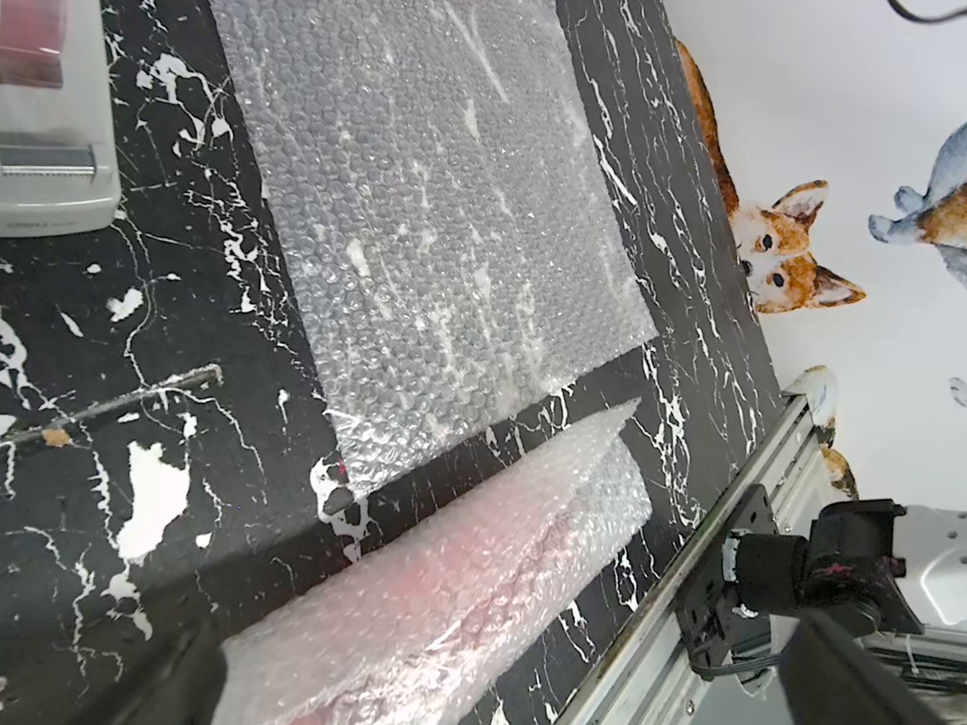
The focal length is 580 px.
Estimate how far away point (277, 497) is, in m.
0.264
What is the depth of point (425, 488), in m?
0.321
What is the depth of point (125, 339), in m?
0.233
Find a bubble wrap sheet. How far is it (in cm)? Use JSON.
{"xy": [364, 670], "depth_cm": 21.6}
